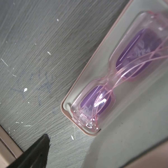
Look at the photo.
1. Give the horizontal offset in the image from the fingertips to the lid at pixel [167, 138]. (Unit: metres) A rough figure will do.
Laterally, the lid at pixel [167, 138] lies away from the gripper tips by 0.10 metres to the right.
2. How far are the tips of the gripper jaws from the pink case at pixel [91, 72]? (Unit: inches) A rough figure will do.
The gap between the jaw tips and the pink case at pixel [91, 72] is about 3 inches.
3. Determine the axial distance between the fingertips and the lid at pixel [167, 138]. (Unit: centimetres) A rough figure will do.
The approach depth from the fingertips to the lid at pixel [167, 138] is about 2 centimetres.
